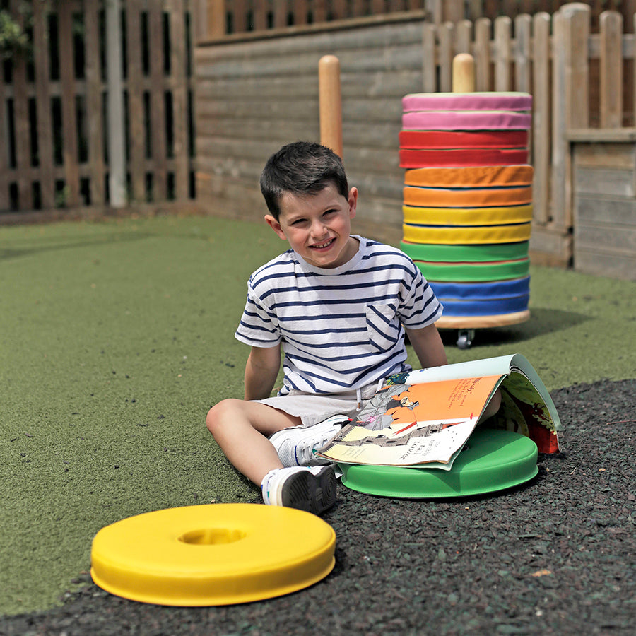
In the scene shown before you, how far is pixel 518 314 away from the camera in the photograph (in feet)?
14.9

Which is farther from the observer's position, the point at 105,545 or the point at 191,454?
the point at 191,454

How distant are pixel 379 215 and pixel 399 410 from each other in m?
5.50

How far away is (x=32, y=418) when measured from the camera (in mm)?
3352

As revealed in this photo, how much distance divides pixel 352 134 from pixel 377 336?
5677 mm

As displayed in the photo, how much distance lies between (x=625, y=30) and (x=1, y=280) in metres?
7.46

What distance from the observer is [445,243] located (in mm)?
4469

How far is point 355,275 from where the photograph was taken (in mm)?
2936

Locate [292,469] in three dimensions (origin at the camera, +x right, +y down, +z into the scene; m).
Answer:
(-0.07, 0.39, 2.40)

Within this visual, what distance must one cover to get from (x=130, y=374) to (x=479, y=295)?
170cm

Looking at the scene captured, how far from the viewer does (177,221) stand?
10.3 metres

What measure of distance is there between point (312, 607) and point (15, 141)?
9.07m

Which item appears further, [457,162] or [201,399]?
[457,162]

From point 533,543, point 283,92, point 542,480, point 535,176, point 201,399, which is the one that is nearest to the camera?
point 533,543

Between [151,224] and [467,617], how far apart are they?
28.2ft

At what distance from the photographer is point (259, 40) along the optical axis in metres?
9.84

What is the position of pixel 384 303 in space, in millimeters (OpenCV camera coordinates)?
(209, -46, 2922)

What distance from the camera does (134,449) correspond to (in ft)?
9.84

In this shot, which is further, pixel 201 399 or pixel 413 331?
pixel 201 399

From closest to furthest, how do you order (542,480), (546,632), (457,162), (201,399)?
(546,632) → (542,480) → (201,399) → (457,162)

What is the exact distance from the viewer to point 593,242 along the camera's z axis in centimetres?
631

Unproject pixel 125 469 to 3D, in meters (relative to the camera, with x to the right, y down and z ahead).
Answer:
(-0.59, 0.46, 2.81)

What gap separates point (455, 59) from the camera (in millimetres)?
4578
